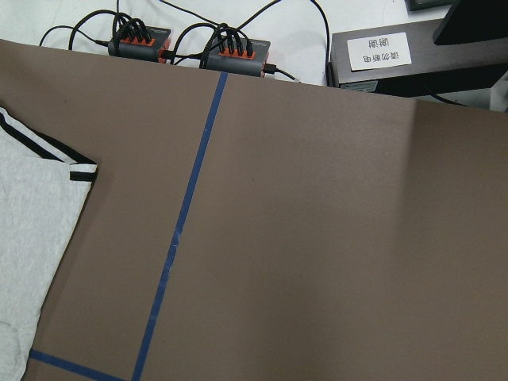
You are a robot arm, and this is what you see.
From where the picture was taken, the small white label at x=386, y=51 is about 50.2 centimeters away.
